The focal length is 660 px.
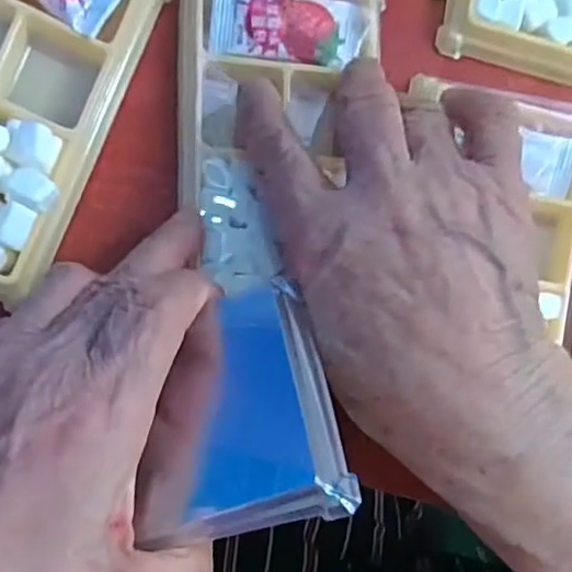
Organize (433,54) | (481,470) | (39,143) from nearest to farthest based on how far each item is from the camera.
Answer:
(481,470), (39,143), (433,54)

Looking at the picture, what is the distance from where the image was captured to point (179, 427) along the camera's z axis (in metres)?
0.200

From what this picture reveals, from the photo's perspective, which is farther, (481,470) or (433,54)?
(433,54)

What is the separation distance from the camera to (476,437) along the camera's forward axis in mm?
187

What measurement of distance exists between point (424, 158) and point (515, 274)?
0.149ft

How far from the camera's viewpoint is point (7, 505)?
15.3cm

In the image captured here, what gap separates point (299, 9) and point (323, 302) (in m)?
0.126

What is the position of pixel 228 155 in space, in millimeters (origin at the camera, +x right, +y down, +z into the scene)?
(-21, -45, 257)

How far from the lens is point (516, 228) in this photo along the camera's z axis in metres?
0.207

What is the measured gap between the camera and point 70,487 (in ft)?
0.522

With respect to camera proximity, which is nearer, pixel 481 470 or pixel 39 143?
pixel 481 470

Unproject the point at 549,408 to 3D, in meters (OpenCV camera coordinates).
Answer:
(0.076, 0.037, 0.189)

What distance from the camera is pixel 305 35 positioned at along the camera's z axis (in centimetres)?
27.2

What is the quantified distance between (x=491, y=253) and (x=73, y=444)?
0.129 meters

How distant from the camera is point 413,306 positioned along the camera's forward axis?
19.4 cm

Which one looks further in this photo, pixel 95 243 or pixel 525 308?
pixel 95 243

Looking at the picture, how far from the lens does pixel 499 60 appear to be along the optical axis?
294 millimetres

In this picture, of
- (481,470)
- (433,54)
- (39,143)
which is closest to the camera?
(481,470)

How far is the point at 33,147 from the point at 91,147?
0.077ft

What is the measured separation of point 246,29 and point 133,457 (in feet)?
0.551

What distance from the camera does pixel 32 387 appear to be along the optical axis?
0.555 feet

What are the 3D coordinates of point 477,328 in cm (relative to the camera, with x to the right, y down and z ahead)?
(5.5, 1.4, 19.2)

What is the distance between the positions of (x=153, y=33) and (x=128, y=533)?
0.188 meters
